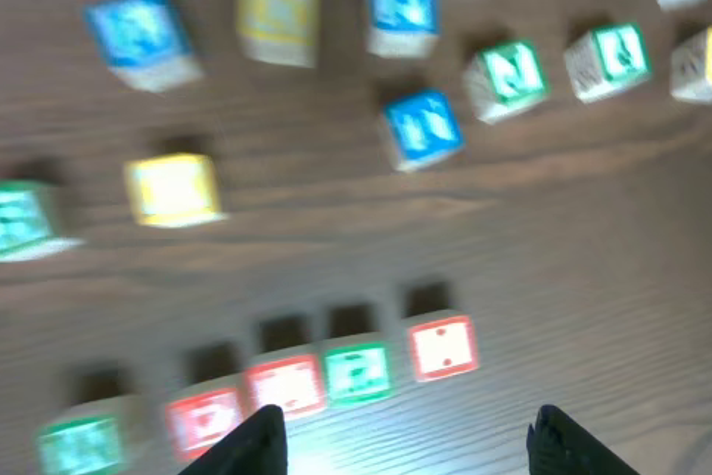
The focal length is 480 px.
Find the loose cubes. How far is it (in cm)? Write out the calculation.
Position in the image: (420, 124)
Endpoints: (409, 96), (433, 163)
Size in the image = sqrt((433 - 409)^2 + (163 - 96)^2) = 71 px
Physical size ≈ 3.6 cm
Depth = focal length * physical size / size in the image = 480 * 3.6 / 71 = 24.3 cm
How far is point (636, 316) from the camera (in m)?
0.30
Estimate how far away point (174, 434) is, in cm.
25.6
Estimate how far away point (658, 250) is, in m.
0.30
